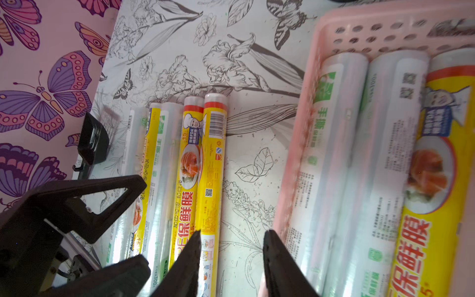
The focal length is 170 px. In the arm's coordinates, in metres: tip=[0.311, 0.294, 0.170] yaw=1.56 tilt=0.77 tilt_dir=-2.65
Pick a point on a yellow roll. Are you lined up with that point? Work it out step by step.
Yellow roll: pixel (213, 167)
Where the gripper would land if lowered vertically: (281, 206)
Error right in the image ≈ -0.093 m
Error up in the image ≈ 0.049 m
Image right, in the arm's axes = (cos(yaw), sin(yaw)) = (cos(1.56), sin(1.56)) = (0.011, 1.000)
Image up, in the arm's axes = (-sin(yaw), cos(yaw)) = (-1.000, 0.011)
Move = error right × image right + error up × image up = -0.093 × (0.011, 1.000) + 0.049 × (-1.000, 0.011) = (-0.050, -0.092) m
Goal = tip + move = (0.311, 0.294) + (-0.050, -0.092) = (0.261, 0.202) m
Length of the move = √((-0.050)² + (-0.092)²) = 0.105 m
Lined up (within 0.02 m)? 0.105 ≥ 0.02, so no
